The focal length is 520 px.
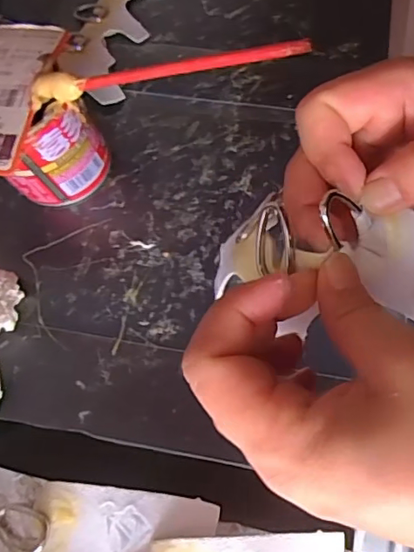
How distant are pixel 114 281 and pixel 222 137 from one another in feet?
0.387

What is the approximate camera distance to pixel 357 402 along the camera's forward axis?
0.468 ft

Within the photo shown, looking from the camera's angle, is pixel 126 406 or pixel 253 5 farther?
pixel 253 5

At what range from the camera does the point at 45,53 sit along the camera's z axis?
0.310 m

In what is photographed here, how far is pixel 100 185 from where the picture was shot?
35.7 cm

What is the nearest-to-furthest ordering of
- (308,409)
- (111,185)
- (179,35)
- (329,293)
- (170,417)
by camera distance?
(308,409), (329,293), (170,417), (111,185), (179,35)

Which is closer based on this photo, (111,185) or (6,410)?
(6,410)

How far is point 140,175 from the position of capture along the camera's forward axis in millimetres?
355

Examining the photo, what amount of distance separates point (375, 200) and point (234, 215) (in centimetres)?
15.1

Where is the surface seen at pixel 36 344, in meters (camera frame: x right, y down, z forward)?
(-0.095, 0.039, 0.324)

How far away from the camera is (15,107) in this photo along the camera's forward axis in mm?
298

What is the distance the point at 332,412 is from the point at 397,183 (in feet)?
0.292

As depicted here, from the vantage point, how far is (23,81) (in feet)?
0.994

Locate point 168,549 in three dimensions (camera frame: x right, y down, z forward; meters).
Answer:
(-0.016, 0.132, 0.264)

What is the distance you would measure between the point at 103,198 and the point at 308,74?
0.548ft

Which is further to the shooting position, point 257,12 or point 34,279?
point 257,12

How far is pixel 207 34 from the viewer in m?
0.387

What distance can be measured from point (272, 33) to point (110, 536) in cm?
34.0

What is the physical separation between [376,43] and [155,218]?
20.6 centimetres

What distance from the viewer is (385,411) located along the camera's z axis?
0.136 metres

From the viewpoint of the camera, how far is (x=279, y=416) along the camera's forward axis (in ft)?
0.468

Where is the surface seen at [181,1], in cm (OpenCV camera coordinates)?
(-1.7, -21.5, 40.6)

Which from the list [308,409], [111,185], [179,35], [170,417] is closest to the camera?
[308,409]
